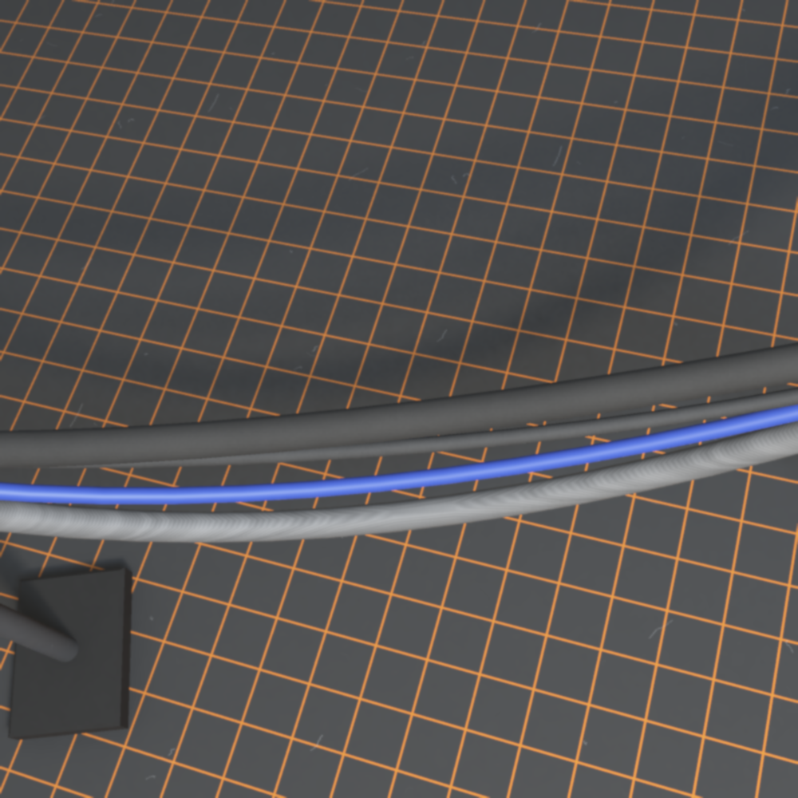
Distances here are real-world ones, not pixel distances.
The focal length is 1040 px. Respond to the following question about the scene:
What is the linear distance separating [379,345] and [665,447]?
28.3 centimetres

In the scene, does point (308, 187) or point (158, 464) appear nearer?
point (158, 464)

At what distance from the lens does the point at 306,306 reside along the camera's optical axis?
605mm

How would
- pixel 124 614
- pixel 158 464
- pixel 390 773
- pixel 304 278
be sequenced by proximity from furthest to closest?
pixel 304 278
pixel 124 614
pixel 390 773
pixel 158 464

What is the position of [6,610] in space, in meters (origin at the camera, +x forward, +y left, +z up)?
(0.456, 0.172, -0.093)

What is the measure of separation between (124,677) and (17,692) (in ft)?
0.175

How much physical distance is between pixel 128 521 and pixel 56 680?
20.7cm

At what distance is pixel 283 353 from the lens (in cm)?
59.4

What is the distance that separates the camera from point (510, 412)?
0.947 feet

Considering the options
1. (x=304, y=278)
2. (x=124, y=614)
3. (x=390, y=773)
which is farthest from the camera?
(x=304, y=278)

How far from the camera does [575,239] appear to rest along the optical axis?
1.965ft

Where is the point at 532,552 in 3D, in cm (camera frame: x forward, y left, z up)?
(52.8, -6.8, -7.8)

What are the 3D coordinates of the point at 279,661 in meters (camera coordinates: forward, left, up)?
(0.522, 0.060, -0.132)

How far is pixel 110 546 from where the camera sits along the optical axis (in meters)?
0.560

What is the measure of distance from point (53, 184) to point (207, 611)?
1.002 feet

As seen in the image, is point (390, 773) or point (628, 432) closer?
point (390, 773)

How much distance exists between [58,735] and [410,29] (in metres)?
0.475

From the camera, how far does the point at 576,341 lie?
0.573 metres

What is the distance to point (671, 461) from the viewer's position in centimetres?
34.6

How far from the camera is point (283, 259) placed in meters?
0.620

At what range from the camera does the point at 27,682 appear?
52.0 centimetres

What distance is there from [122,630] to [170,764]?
7.0 cm
